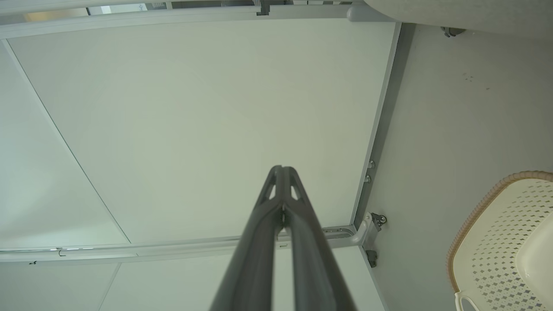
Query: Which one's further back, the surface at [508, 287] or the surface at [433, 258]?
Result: surface at [433, 258]
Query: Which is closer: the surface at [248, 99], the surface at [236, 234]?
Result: surface at [248, 99]
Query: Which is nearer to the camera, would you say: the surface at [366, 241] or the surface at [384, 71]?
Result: surface at [384, 71]
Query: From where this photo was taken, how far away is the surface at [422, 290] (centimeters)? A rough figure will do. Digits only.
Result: 71
